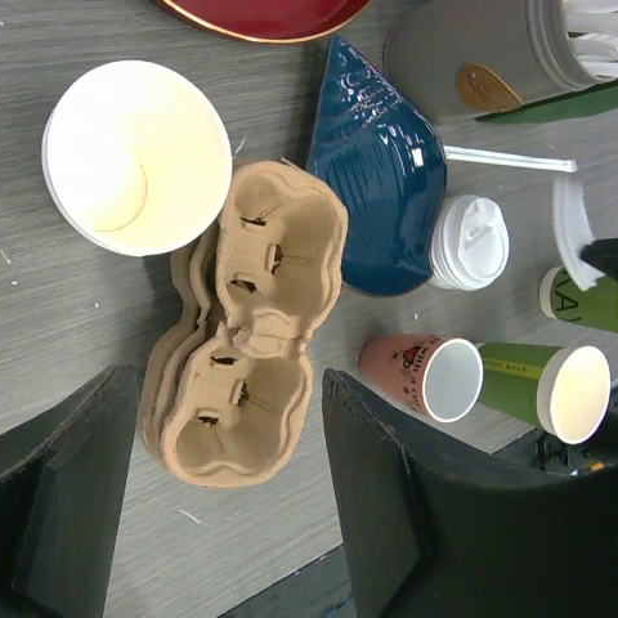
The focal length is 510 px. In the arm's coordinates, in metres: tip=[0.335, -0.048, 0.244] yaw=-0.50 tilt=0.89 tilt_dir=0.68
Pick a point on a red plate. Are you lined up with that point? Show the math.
Red plate: at (296, 25)
Going straight down, the gripper lands at: (90, 314)
Error right in the picture ≈ 0.160 m
Error up in the picture ≈ 0.225 m
Picture right, in the arm's axes = (cos(yaw), sin(yaw)) = (cos(-0.50), sin(-0.50)) = (0.878, -0.479)
Picture up, in the arm's axes = (-sin(yaw), cos(yaw)) = (0.479, 0.878)
Move = error right × picture right + error up × picture up = 0.160 × (0.878, -0.479) + 0.225 × (0.479, 0.878) = (0.248, 0.121) m
Goal = tip + move = (0.335, -0.048) + (0.248, 0.121) = (0.583, 0.073) m
Length of the move = √(0.248² + 0.121²) = 0.276 m
Lined up (within 0.02 m)? 0.276 ≥ 0.02, so no
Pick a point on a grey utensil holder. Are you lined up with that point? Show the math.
Grey utensil holder: at (465, 58)
Going straight down, the gripper lands at: (90, 314)
Error right in the picture ≈ 0.262 m
Error up in the picture ≈ 0.192 m
Picture right, in the arm's axes = (cos(yaw), sin(yaw)) = (cos(-0.50), sin(-0.50)) = (0.878, -0.479)
Picture up, in the arm's axes = (-sin(yaw), cos(yaw)) = (0.479, 0.878)
Move = error right × picture right + error up × picture up = 0.262 × (0.878, -0.479) + 0.192 × (0.479, 0.878) = (0.322, 0.043) m
Goal = tip + move = (0.335, -0.048) + (0.322, 0.043) = (0.657, -0.005) m
Length of the move = √(0.322² + 0.043²) = 0.325 m
Lined up (within 0.02 m)? 0.325 ≥ 0.02, so no
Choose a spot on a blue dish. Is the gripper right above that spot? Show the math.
Blue dish: at (376, 151)
Going straight down, the gripper lands at: (90, 314)
Error right in the picture ≈ 0.233 m
Error up in the picture ≈ 0.133 m
Picture right, in the arm's axes = (cos(yaw), sin(yaw)) = (cos(-0.50), sin(-0.50)) = (0.878, -0.479)
Picture up, in the arm's axes = (-sin(yaw), cos(yaw)) = (0.479, 0.878)
Move = error right × picture right + error up × picture up = 0.233 × (0.878, -0.479) + 0.133 × (0.479, 0.878) = (0.268, 0.005) m
Goal = tip + move = (0.335, -0.048) + (0.268, 0.005) = (0.603, -0.043) m
Length of the move = √(0.268² + 0.005²) = 0.268 m
Lined up (within 0.02 m)? 0.268 ≥ 0.02, so no
